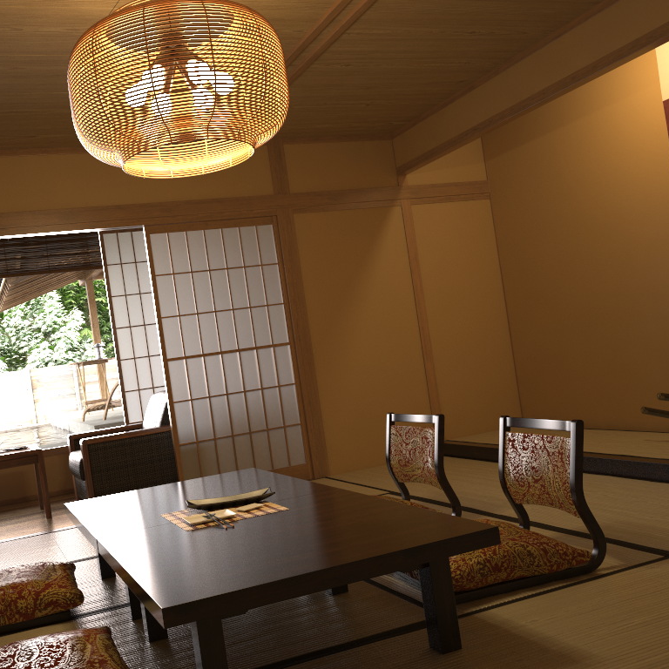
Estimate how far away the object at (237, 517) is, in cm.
297.6
